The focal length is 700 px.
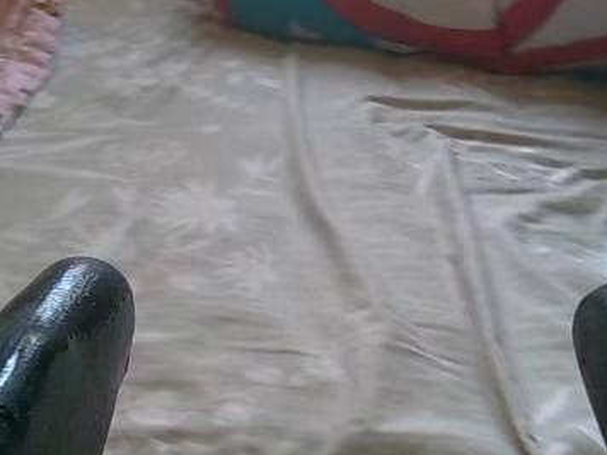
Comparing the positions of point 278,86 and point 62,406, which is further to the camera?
point 278,86

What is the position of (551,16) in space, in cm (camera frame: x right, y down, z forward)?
(30.6, -26.0, 86.4)

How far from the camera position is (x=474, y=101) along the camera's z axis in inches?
33.75

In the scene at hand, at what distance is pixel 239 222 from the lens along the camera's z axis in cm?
61.8

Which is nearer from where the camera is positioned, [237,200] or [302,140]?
[237,200]

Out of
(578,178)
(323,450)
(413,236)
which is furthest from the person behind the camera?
(578,178)

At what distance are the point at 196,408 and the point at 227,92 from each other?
0.500 m

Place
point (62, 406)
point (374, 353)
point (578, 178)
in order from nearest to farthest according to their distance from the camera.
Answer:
point (62, 406), point (374, 353), point (578, 178)

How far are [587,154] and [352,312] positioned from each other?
39.8 cm

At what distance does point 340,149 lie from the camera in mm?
742

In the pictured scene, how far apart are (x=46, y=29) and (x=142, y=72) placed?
0.471 feet

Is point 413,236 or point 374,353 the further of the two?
point 413,236

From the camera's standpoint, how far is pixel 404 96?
855 mm

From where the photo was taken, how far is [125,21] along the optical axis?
1.039 meters

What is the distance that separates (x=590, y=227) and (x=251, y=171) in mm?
330

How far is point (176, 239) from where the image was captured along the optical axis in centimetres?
59.2

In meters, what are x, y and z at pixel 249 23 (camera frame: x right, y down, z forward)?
(-0.076, -0.293, 1.013)

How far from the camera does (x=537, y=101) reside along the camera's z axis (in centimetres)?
86.8

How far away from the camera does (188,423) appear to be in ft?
1.386

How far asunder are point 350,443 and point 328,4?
69.2cm

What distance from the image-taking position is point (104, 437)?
0.095 metres

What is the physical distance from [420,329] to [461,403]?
0.246 feet

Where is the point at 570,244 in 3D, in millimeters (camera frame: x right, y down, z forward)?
(240, 16, 619)
